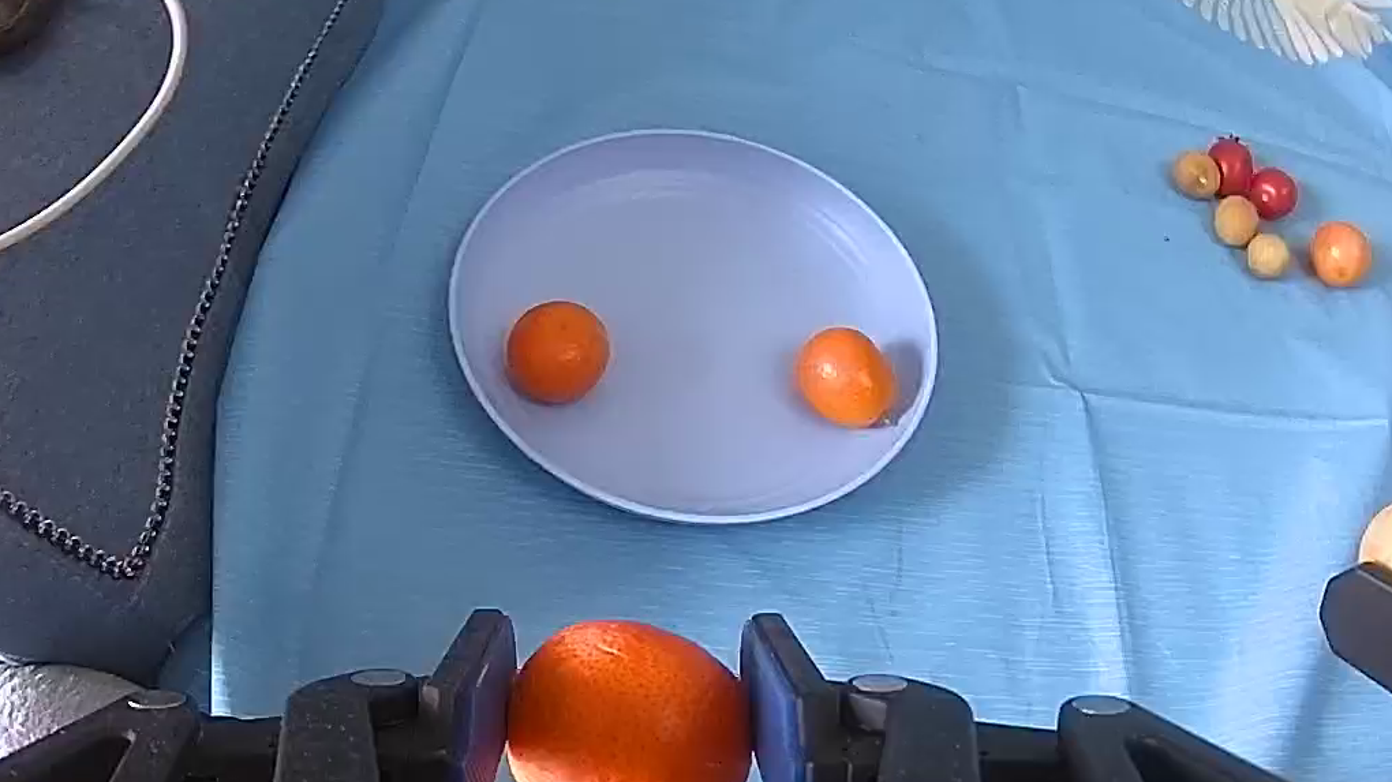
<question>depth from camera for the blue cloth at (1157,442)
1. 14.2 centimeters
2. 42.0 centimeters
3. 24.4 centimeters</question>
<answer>2</answer>
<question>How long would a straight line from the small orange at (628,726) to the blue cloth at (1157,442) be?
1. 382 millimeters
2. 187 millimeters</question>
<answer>1</answer>
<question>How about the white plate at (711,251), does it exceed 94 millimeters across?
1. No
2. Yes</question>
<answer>2</answer>
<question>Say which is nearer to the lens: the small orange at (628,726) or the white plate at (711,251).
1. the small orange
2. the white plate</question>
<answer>1</answer>
